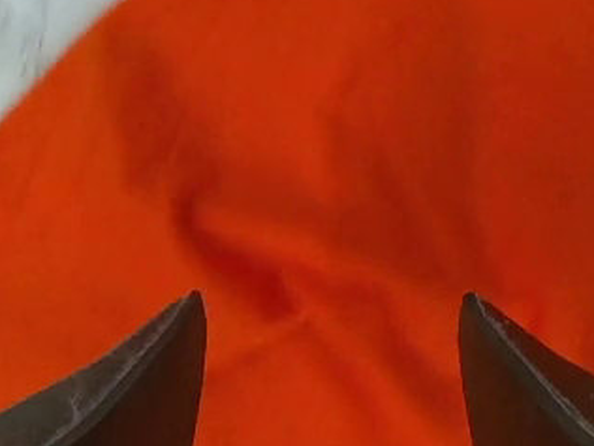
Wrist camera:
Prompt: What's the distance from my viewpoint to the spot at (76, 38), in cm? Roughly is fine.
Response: ~23cm.

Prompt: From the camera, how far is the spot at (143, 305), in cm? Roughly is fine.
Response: ~22cm.

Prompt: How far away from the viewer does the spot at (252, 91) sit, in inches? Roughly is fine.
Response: ~9in.

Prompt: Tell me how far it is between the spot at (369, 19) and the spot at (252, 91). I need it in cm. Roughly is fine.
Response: ~4cm.

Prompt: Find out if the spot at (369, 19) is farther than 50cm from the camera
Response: No.

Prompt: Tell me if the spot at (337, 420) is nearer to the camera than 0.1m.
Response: No.

